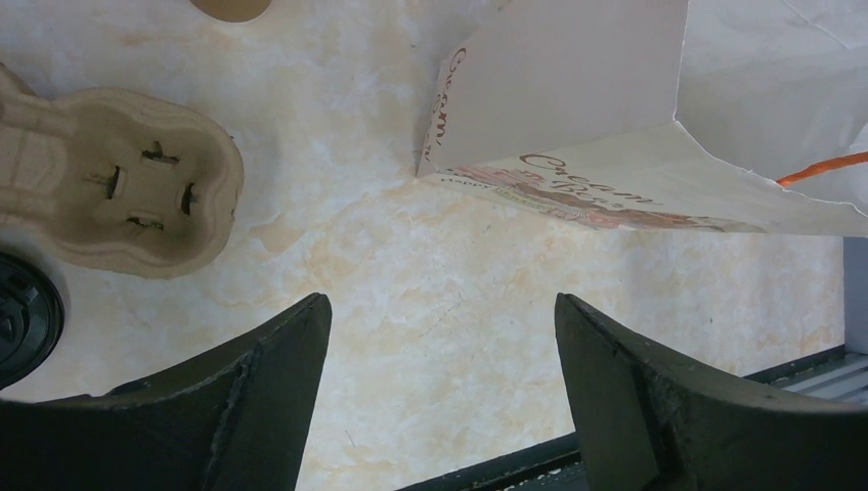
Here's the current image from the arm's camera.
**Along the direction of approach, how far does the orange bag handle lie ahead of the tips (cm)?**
11.9cm

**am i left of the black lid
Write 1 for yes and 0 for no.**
0

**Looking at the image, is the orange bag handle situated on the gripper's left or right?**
Right

